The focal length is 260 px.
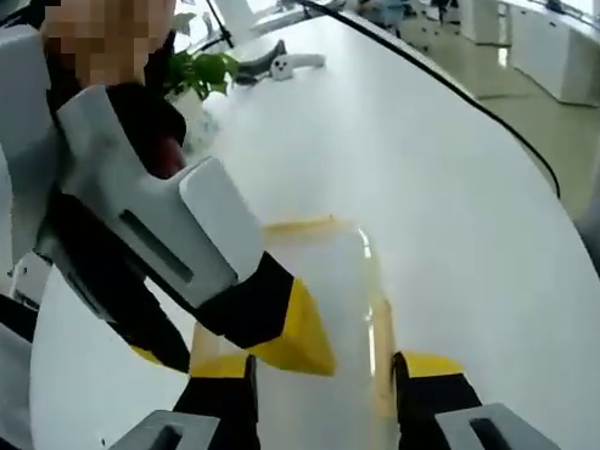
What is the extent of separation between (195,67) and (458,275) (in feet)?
1.723

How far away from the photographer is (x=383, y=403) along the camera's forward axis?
0.469ft

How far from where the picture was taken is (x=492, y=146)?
9.32 inches

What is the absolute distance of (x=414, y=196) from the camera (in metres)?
0.236

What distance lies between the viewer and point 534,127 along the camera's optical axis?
115.7 centimetres

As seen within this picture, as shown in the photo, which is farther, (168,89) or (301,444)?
(168,89)

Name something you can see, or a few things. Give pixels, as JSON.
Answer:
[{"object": "clear container", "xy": [325, 307]}]

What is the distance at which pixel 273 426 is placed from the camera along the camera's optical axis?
0.513 feet

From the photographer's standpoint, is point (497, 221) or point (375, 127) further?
point (375, 127)

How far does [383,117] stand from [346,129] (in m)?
0.058

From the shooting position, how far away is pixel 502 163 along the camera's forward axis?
21.9cm

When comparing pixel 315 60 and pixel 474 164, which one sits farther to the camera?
pixel 315 60

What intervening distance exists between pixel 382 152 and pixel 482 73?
2.570m

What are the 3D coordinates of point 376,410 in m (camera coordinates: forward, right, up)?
(0.141, 0.051, -0.131)

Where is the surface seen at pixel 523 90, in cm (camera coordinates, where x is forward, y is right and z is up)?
(140.0, 194.9, 125.3)

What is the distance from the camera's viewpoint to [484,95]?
150.0cm

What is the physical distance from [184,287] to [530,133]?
79.79 inches

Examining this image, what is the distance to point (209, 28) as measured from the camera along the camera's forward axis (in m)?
1.492
